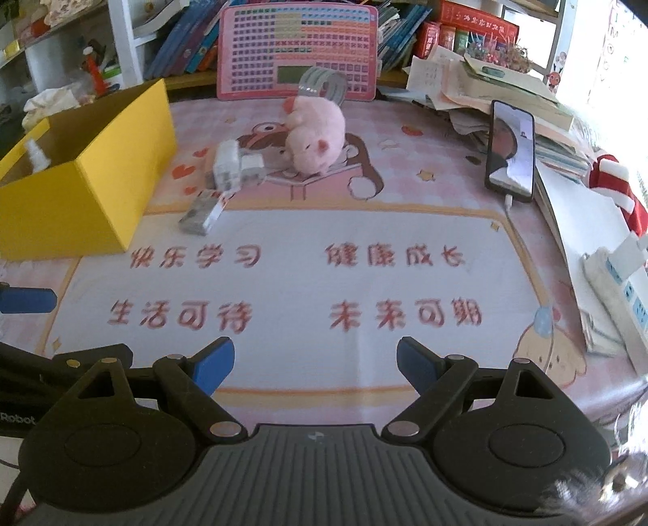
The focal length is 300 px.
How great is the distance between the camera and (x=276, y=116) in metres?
0.466

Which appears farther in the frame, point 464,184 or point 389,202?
point 464,184

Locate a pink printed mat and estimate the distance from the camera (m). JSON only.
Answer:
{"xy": [365, 283], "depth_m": 0.258}

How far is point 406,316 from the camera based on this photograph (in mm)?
239

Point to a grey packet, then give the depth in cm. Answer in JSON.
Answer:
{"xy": [201, 212], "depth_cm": 28.8}

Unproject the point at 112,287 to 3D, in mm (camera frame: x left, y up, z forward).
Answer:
(195, -16, 248)

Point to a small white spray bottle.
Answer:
[37, 153]

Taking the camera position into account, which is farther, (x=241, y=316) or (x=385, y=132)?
(x=385, y=132)

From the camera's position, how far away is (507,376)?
0.073 metres

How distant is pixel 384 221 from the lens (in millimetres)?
307

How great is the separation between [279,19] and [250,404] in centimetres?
63.6

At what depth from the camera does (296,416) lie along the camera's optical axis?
19.0cm

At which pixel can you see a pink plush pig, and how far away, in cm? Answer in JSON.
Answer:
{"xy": [316, 135], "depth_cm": 31.5}

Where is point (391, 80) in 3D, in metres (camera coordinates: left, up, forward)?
(-0.164, 0.393, 0.523)

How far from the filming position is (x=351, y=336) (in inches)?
9.00

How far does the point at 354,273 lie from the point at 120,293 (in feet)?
0.719

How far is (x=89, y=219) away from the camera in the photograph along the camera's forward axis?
0.231m

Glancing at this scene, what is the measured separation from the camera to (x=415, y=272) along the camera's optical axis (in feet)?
0.876

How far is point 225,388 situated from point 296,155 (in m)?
0.251

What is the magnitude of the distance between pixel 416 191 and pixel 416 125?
21.3cm

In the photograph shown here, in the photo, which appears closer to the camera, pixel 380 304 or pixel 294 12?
pixel 380 304

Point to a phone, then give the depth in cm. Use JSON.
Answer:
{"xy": [511, 151], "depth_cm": 33.3}
